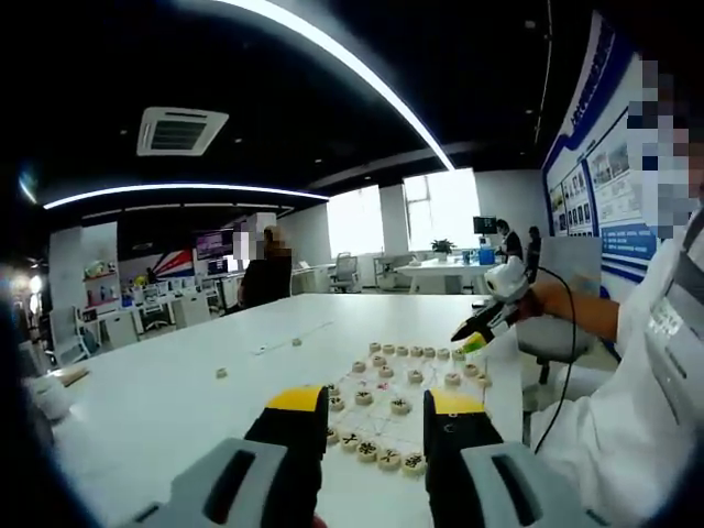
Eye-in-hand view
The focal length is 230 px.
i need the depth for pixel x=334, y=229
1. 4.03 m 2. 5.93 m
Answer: 2. 5.93 m
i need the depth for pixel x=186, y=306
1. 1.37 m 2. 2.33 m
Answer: 2. 2.33 m
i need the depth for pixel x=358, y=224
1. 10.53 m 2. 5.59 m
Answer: 2. 5.59 m
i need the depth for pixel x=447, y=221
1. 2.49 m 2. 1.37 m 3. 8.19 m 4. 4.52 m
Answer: 4. 4.52 m
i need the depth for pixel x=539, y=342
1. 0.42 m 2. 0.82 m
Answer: 2. 0.82 m
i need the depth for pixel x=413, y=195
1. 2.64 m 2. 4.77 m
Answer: 2. 4.77 m
